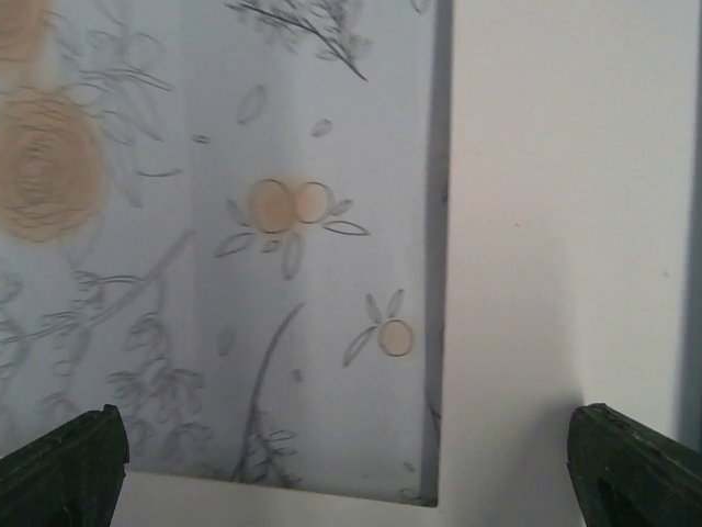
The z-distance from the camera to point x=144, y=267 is 5 inches.
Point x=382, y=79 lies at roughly 4 inches from the camera.
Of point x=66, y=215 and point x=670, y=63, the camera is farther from point x=66, y=215.
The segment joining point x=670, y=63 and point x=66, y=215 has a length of 6 inches.
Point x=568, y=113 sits 4 inches from the camera.
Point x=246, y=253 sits 4 inches from the camera.
